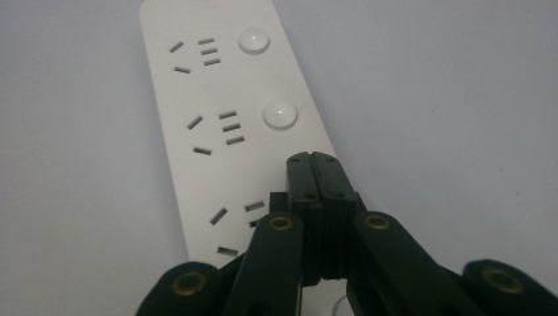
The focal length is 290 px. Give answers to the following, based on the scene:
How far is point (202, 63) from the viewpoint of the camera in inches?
5.21

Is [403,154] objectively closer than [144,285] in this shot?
No

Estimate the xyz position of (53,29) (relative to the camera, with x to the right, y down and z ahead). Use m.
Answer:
(-0.138, -0.079, 0.174)

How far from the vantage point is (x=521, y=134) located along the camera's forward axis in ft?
0.54

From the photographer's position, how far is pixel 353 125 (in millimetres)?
162

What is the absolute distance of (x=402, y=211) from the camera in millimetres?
147

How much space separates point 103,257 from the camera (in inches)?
5.15

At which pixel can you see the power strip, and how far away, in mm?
(199,99), 126 mm

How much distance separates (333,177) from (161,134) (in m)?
0.11

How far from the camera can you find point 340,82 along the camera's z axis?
0.17 metres

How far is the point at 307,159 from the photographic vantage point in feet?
0.30

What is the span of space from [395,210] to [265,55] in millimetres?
101

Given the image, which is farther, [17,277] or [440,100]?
[440,100]

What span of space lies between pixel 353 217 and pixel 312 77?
0.12 meters

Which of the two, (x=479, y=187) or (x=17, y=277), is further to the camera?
(x=479, y=187)

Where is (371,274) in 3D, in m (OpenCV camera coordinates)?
(0.020, 0.025, 0.061)

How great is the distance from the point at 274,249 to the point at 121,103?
0.14 meters

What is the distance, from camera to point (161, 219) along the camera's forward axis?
0.454 ft
